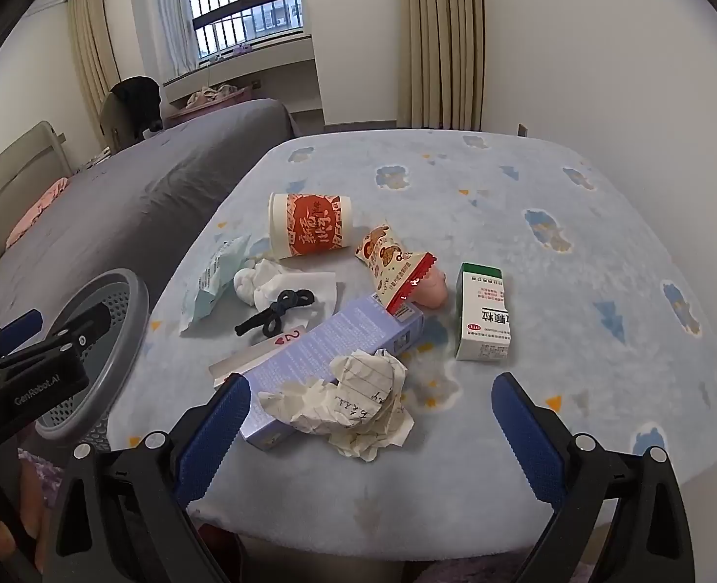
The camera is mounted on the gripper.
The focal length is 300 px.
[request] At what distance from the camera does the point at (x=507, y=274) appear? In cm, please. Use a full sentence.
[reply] The point at (x=507, y=274) lies at roughly 27.2 centimeters from the camera.
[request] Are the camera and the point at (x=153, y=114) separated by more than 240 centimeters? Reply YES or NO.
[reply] NO
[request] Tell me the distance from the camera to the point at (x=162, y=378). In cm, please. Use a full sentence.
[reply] From the lens, the point at (x=162, y=378) is about 23.1 centimeters away.
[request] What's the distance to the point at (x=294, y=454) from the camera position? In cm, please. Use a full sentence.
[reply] The distance from the camera to the point at (x=294, y=454) is 18.3 centimeters.
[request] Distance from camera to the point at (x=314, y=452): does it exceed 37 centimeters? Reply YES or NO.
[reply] NO
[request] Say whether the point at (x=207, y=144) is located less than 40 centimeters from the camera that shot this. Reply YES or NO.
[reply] NO
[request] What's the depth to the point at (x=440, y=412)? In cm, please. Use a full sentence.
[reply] The depth of the point at (x=440, y=412) is 19.3 centimeters.
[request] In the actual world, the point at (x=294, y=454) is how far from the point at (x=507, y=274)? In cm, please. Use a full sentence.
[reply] Between the point at (x=294, y=454) and the point at (x=507, y=274), the distance is 24.8 centimeters.
